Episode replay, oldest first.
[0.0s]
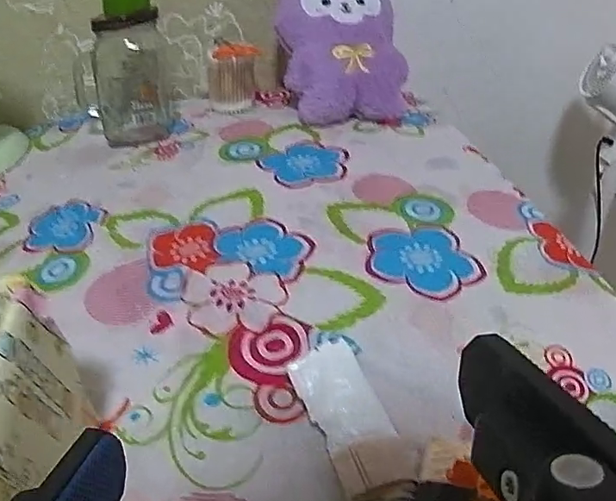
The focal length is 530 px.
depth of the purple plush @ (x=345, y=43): 0.54 m
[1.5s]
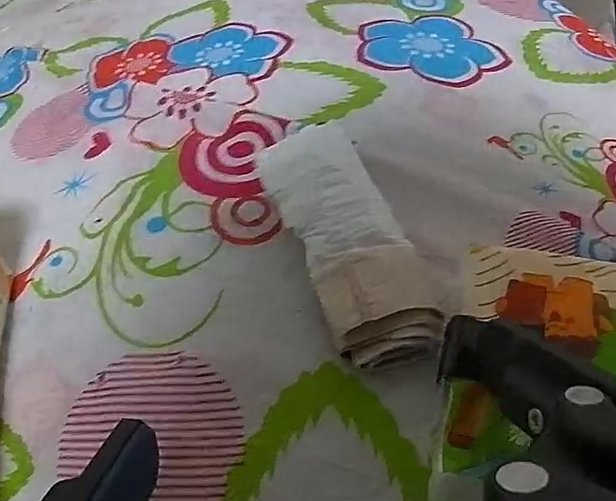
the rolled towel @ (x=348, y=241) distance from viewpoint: 0.16 m
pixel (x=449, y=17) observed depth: 0.29 m
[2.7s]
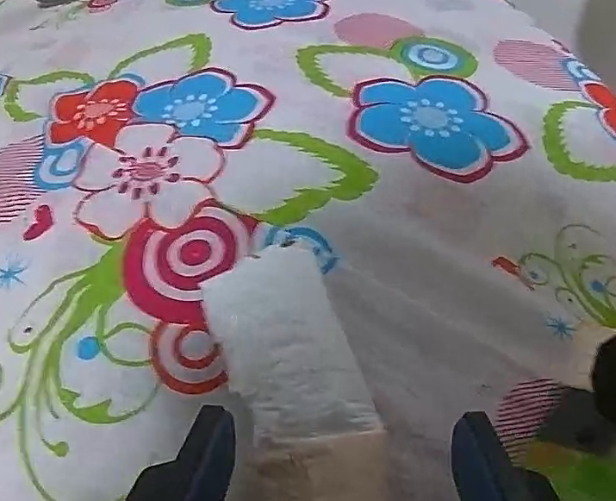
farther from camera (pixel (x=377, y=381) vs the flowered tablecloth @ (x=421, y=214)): the flowered tablecloth @ (x=421, y=214)
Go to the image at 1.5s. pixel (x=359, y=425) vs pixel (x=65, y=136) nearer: pixel (x=359, y=425)
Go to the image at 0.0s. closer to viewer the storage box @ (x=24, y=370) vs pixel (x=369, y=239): the storage box @ (x=24, y=370)
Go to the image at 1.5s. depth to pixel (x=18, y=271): 0.19 m
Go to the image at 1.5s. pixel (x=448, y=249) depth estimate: 0.17 m
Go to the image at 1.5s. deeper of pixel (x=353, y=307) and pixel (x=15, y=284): pixel (x=15, y=284)
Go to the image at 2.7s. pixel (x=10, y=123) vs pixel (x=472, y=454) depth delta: 0.16 m
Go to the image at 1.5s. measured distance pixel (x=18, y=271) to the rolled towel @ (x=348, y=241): 0.13 m
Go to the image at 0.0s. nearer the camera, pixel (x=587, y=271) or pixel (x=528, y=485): pixel (x=528, y=485)
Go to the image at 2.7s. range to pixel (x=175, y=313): 0.16 m
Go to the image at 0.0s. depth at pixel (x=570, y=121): 0.79 m
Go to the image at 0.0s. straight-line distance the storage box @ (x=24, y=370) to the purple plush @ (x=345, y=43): 0.47 m
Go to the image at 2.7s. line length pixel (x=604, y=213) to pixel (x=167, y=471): 0.19 m
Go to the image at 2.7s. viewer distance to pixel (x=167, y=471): 0.09 m
